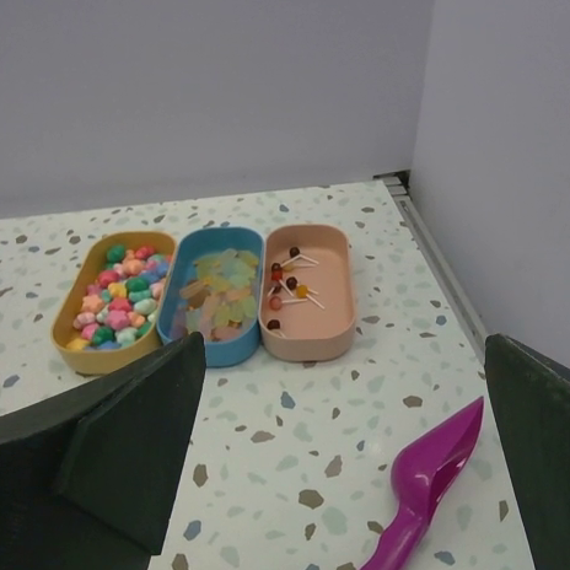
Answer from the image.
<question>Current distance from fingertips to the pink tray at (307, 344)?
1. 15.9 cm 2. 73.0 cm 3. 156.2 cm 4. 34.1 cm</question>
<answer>4.</answer>
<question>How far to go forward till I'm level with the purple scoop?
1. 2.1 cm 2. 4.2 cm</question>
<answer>2.</answer>
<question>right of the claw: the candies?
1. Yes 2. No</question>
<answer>2.</answer>
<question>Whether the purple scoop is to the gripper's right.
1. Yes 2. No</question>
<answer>1.</answer>
